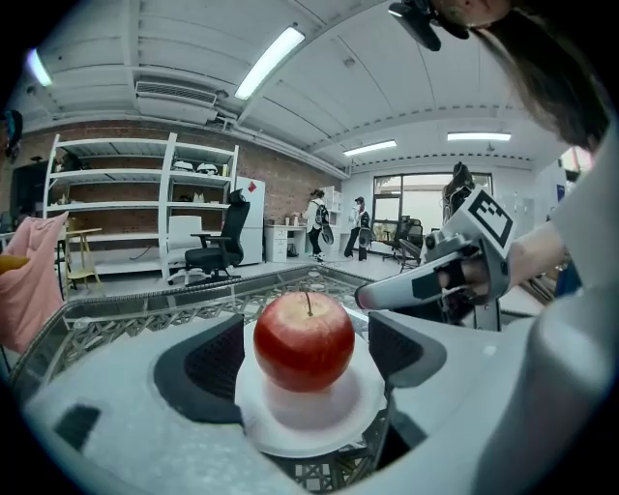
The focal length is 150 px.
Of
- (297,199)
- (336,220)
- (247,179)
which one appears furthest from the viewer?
(336,220)

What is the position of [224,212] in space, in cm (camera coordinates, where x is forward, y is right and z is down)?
(236.2, -150.5, -57.1)

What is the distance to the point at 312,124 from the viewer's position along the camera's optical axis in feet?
8.216

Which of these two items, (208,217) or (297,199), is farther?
(297,199)

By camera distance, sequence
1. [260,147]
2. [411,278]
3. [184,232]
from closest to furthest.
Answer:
[411,278] → [184,232] → [260,147]

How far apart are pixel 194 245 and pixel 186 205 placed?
1.832 ft

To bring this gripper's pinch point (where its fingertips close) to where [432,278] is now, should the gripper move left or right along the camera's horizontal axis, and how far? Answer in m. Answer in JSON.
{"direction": "right", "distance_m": 0.098}

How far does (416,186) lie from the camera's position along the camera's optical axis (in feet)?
11.951

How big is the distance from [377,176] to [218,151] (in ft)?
14.967

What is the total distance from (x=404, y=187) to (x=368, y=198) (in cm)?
123.3

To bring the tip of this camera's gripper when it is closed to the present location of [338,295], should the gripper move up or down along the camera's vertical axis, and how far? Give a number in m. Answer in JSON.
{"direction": "down", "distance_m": 0.056}

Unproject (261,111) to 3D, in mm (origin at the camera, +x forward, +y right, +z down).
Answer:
(2088, -889, -2471)

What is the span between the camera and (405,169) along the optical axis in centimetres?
371.1

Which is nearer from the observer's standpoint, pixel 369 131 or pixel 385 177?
pixel 369 131

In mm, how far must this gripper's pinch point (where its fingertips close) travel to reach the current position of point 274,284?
225

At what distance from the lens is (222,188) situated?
238.8 centimetres

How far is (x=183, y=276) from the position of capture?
1628 millimetres

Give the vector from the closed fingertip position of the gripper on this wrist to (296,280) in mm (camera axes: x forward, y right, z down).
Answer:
(243, -40, 37)

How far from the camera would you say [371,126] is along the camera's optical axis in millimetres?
2252

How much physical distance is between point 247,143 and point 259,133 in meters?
0.443

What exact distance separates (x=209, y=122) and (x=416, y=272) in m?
3.415

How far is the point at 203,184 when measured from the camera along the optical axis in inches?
81.12

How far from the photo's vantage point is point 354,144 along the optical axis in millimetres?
3176

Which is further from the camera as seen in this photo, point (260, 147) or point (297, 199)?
point (297, 199)

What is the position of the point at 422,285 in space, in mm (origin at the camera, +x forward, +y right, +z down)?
(105, 97, 36)

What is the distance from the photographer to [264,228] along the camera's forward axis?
9.652 ft

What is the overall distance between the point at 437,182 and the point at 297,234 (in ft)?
14.064
